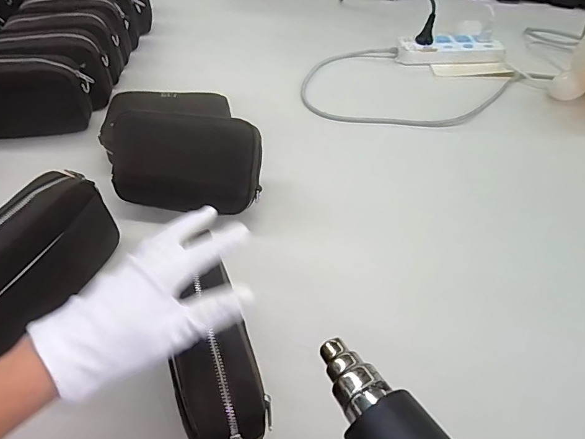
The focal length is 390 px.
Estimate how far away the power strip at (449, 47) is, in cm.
79.4
